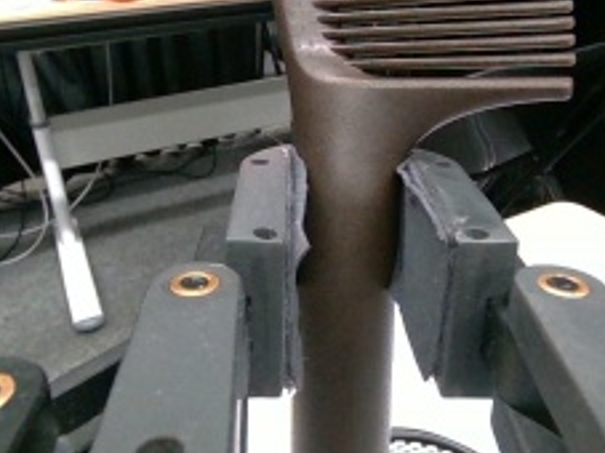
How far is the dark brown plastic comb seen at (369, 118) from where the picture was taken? Looks like 0.094m.
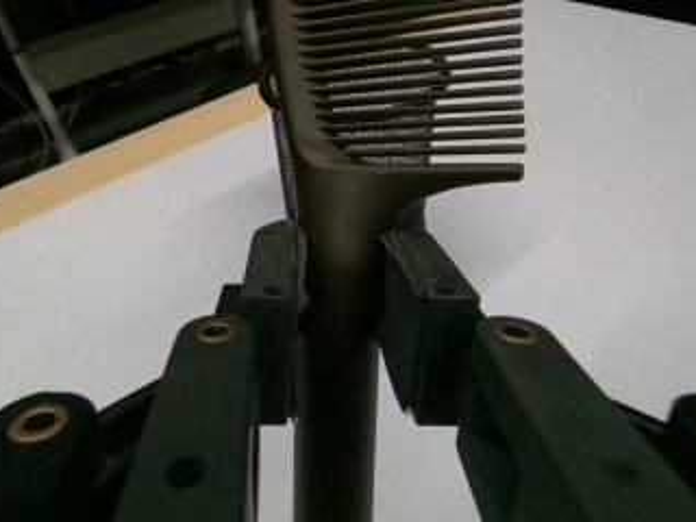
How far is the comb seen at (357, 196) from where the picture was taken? Looks like 0.095m.
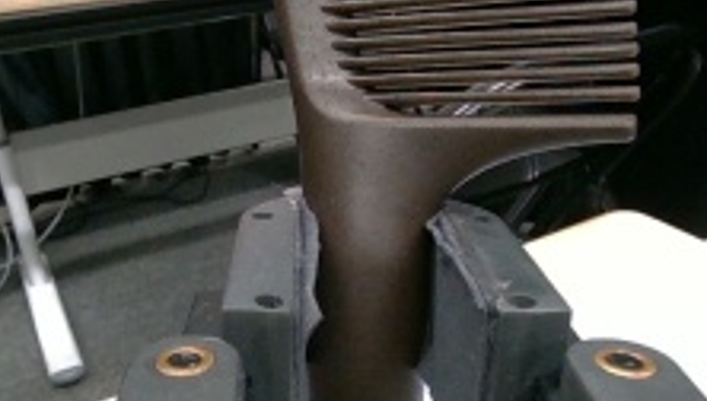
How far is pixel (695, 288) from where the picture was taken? Looks like 0.504m.
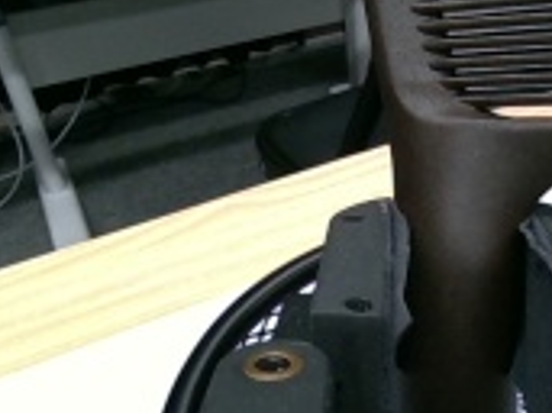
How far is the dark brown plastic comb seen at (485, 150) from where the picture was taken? Looks like 0.093m.
